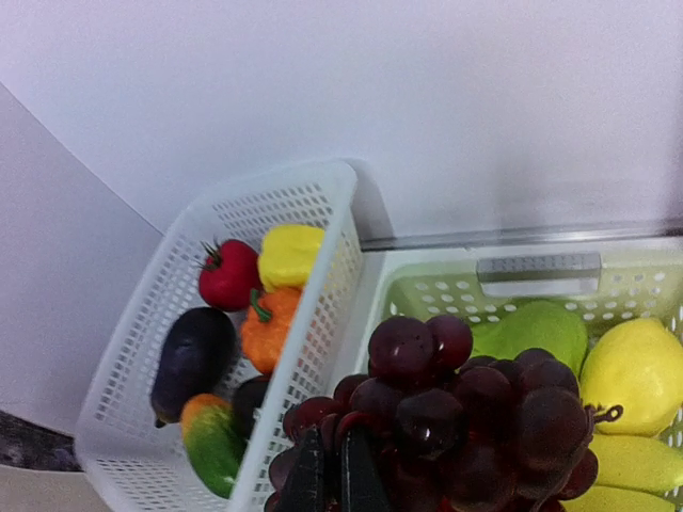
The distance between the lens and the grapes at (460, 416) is 8.9 cm.
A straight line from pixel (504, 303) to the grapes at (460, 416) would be 15.7 cm long.
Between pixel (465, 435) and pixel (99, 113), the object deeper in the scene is pixel (99, 113).
